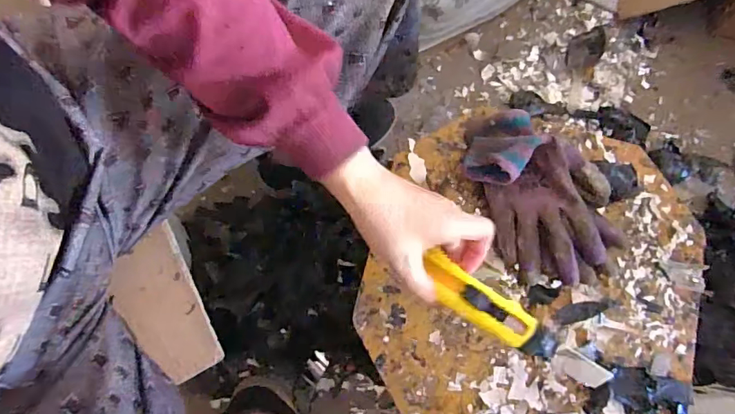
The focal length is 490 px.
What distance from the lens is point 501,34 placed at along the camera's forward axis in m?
0.89

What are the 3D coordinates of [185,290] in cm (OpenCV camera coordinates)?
(-19.2, 8.8, 52.1)

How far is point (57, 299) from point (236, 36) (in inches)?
8.79

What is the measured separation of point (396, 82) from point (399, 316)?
0.31 meters

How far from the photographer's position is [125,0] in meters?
0.28

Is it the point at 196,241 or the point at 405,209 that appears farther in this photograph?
the point at 196,241

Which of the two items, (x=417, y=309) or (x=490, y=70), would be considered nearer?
(x=417, y=309)

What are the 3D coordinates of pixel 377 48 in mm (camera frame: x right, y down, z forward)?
(10, -147, 448)

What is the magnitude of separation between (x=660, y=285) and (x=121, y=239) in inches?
22.08

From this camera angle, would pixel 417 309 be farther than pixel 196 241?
No

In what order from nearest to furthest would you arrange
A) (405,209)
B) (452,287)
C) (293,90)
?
(293,90)
(405,209)
(452,287)

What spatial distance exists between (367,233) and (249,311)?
450mm

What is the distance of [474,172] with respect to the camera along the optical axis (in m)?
0.52

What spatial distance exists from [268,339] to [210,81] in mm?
524

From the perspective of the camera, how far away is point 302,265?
0.75 metres

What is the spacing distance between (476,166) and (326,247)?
0.32 meters

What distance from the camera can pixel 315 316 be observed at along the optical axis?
0.73 meters

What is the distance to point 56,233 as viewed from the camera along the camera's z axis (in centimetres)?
31.2

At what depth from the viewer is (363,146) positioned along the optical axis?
13.28 inches

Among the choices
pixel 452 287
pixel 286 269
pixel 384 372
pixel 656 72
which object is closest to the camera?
pixel 452 287

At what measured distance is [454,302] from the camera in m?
0.38

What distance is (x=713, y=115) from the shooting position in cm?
84.4

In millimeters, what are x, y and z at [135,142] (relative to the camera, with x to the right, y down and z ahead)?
(-198, -55, 420)
